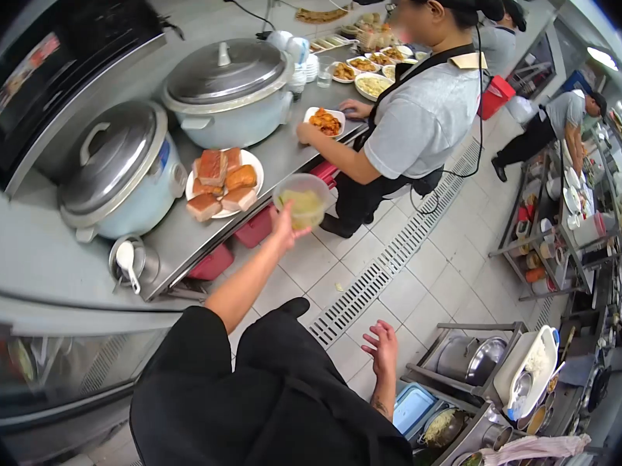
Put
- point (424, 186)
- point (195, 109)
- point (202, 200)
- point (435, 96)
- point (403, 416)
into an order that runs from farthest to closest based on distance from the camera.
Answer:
1. point (403, 416)
2. point (424, 186)
3. point (202, 200)
4. point (195, 109)
5. point (435, 96)

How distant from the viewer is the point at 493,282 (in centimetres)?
155.8

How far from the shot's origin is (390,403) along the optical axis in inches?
16.16

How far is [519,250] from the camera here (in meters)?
1.263

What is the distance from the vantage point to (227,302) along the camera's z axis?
0.398m

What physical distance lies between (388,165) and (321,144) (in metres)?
0.243

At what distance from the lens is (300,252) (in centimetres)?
151.2

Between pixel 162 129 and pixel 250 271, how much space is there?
18.26 inches

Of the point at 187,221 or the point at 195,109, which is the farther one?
the point at 187,221

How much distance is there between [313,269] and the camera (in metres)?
1.505

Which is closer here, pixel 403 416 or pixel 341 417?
pixel 341 417

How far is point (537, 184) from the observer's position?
1.441m

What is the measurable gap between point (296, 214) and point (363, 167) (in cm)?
21.8

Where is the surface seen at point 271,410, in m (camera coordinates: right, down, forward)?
(-0.036, 0.162, 0.174)

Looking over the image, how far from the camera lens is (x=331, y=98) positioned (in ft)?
3.424

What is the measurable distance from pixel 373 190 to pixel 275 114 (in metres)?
0.425

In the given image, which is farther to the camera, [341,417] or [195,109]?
[195,109]

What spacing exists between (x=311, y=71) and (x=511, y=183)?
7.366ft

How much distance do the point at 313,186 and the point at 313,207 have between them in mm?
59

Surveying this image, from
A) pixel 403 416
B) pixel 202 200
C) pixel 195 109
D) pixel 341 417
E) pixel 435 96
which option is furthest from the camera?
pixel 403 416

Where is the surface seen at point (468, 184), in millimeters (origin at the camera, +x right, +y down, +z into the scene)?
(1439, -454, 1824)

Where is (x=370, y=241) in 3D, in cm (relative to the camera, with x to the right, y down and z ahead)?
(40.3, 5.3, 158.8)

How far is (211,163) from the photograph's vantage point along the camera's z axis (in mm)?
638
